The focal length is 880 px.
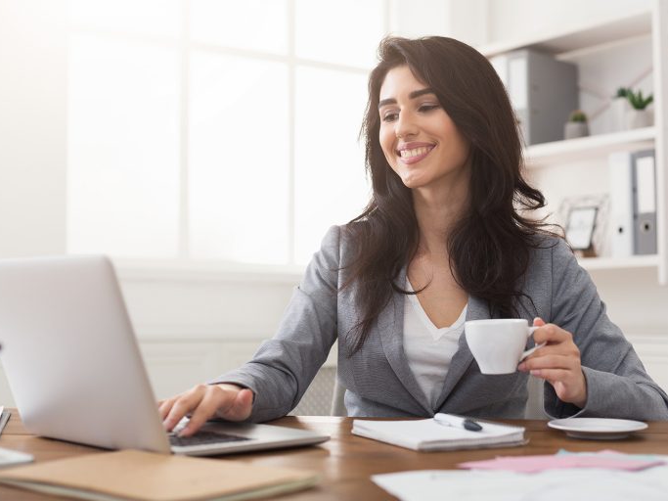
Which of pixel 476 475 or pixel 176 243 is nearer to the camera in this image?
pixel 476 475

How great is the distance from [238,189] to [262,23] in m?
0.66

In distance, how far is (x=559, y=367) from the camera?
1.30m

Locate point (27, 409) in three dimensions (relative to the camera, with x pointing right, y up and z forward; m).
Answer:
(-0.40, -0.21, 1.15)

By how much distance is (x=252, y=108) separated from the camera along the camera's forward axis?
11.2 feet

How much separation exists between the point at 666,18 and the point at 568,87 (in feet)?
1.72

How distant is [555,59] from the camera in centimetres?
323

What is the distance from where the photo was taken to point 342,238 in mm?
1834

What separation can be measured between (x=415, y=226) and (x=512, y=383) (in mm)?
408

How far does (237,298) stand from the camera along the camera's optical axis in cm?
318

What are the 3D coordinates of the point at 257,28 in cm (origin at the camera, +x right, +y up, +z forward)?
(-30, 87, 345)

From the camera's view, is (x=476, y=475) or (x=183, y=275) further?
(x=183, y=275)

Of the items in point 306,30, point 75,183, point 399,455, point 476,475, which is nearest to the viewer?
point 476,475

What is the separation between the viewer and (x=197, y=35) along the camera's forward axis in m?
3.30

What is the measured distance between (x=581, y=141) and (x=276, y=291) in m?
1.22

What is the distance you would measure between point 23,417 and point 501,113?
1116 mm

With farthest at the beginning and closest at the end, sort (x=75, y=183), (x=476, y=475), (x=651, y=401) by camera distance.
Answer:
(x=75, y=183) > (x=651, y=401) > (x=476, y=475)

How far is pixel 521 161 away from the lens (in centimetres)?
191

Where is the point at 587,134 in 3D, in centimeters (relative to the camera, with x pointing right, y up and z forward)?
(90, 41, 311)

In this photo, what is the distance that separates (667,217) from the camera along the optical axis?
8.79 ft

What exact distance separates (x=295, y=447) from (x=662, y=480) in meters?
0.45

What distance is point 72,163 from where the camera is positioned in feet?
9.96

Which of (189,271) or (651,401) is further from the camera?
(189,271)
